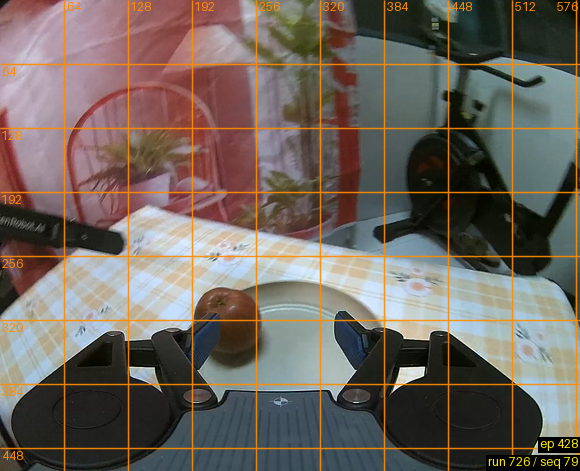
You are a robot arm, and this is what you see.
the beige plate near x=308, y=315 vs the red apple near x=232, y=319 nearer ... The red apple
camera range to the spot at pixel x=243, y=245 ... 43.1 centimeters
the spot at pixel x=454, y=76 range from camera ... 96.4 centimeters
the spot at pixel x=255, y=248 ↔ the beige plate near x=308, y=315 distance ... 17.0 centimeters
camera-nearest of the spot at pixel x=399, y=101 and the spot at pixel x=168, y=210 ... The spot at pixel x=168, y=210
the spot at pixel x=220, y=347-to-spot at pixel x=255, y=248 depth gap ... 19.0 centimeters
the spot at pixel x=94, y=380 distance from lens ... 5.2 centimeters
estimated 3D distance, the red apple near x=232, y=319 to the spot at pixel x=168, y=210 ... 55.8 centimeters
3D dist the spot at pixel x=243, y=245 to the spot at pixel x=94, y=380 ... 38.2 centimeters
